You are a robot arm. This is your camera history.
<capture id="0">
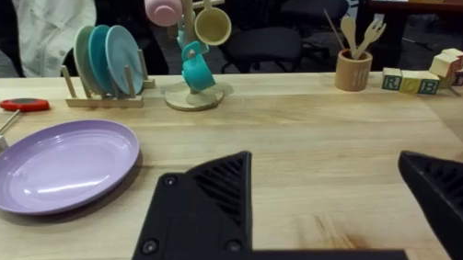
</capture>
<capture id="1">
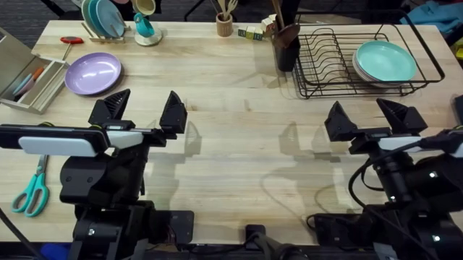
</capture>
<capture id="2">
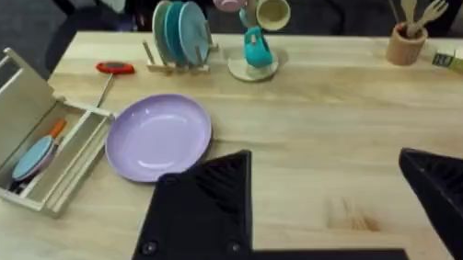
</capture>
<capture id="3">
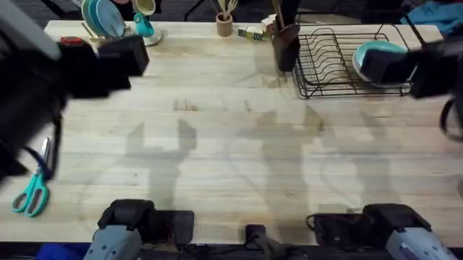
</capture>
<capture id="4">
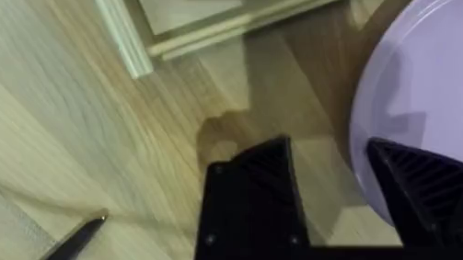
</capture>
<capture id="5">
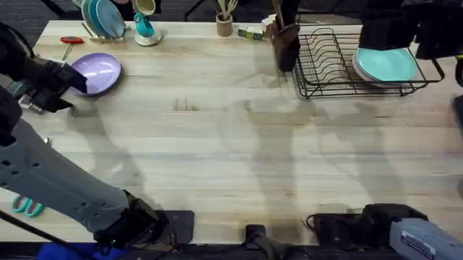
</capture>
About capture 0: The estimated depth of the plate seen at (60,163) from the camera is 46 cm.
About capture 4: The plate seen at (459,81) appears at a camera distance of 20 cm.
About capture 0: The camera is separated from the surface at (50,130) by 49 cm.
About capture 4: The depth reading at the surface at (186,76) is 19 cm.
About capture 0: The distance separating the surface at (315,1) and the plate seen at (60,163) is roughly 211 cm.
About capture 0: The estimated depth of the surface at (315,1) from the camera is 219 cm.
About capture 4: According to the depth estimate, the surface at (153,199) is 21 cm from the camera.
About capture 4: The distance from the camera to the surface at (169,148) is 20 cm.
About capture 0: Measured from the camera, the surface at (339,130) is 50 cm away.
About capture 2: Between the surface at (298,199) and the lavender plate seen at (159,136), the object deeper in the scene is the lavender plate seen at (159,136).
